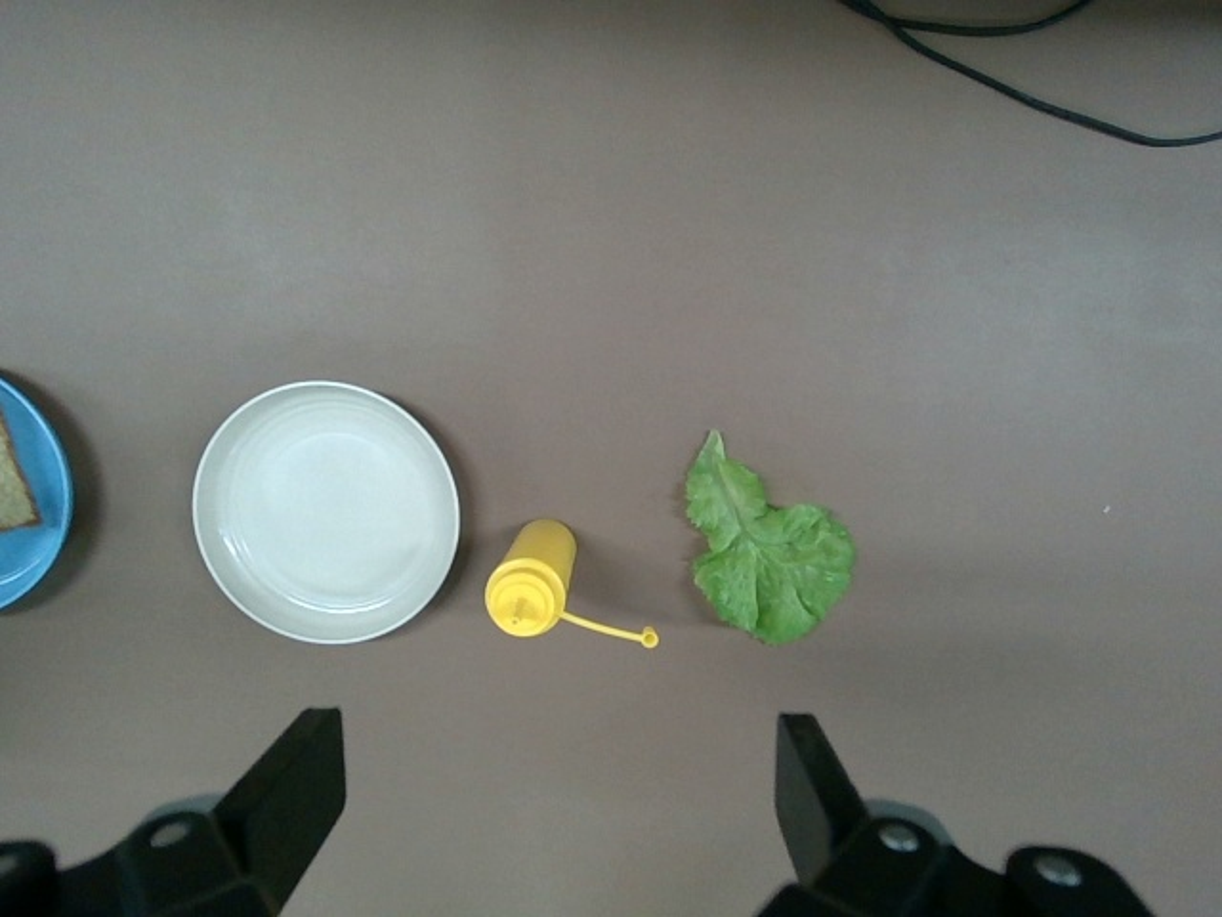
If the photo were cut vertically halfway between the leaf and the yellow squeeze bottle at 527,583, would the leaf be on the right or left piece?
(A) right
(B) left

(A)

Is the pixel column number of the blue plate at 27,549 lower than that of the image's centre column?
(A) yes
(B) no

(A)

